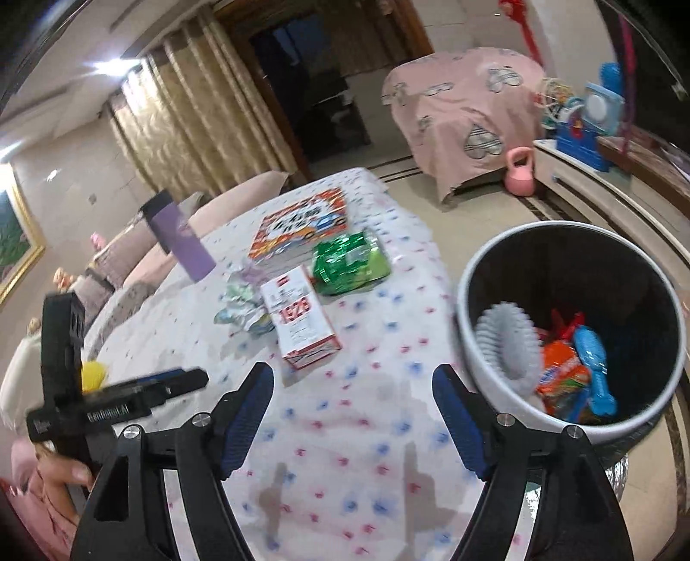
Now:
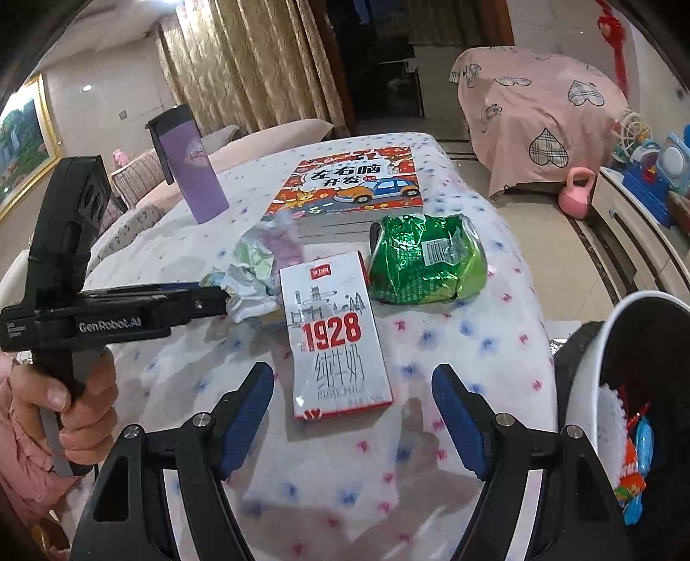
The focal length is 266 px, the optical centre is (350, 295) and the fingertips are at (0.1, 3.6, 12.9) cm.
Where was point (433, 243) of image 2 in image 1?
[354, 250]
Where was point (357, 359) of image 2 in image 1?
[311, 319]
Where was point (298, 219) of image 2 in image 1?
[269, 260]
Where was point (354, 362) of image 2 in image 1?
[309, 321]
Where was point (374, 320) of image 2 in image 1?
[318, 299]
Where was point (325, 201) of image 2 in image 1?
[285, 243]
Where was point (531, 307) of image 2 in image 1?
[427, 269]
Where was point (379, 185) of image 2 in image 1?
[320, 222]
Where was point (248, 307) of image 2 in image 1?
[249, 319]
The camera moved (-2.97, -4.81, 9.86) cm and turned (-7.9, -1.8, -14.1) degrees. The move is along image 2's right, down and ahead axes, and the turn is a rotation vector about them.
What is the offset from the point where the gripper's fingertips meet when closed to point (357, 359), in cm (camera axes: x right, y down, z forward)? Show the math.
In image 1: (311, 319)
Lens distortion: small
Without the rotation = (311, 319) rotated by (7.9, 1.8, 14.1) degrees = (319, 273)
Shift in y = 273 - 359 = -86 px
Pixels from centre = 273 - 295 = -22 px
Depth = (focal length * move down - pixels from centre * move ahead) / shift = (266 * (-4.81) - (-22) * 9.86) / (-86) = (-1279.46 - (-216.92)) / (-86) = -1062.54 / (-86) = 12.4 cm
Right of the camera = (x - centre x) * depth / focal length = (357 - 350) * 12.4 / 266 = 0.3 cm
Down from the camera = (y - centre y) * depth / focal length = (359 - 295) * 12.4 / 266 = 3.0 cm
From the fingertips = (right, down, depth) - fingertips = (0.3, 3.0, 12.4) - (0.1, 3.6, 12.9) = (0.2, -0.6, -0.5) cm
Between the fingers? yes
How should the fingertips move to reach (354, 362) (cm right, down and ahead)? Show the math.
In image 1: (309, 321)
Lens distortion: small
Without the rotation = (309, 321) rotated by (7.9, 1.8, 14.1) degrees = (317, 275)
Shift in y = 275 - 362 = -87 px
Pixels from centre = 275 - 295 = -20 px
Depth = (focal length * move down - pixels from centre * move ahead) / shift = (266 * (-4.81) - (-20) * 9.86) / (-87) = (-1279.46 - (-197.2)) / (-87) = -1082.26 / (-87) = 12.4 cm
Right of the camera = (x - centre x) * depth / focal length = (354 - 350) * 12.4 / 266 = 0.2 cm
Down from the camera = (y - centre y) * depth / focal length = (362 - 295) * 12.4 / 266 = 3.1 cm
From the fingertips = (right, down, depth) - fingertips = (0.2, 3.1, 12.4) - (0.1, 3.6, 12.9) = (0.1, -0.5, -0.5) cm
Between the fingers? yes
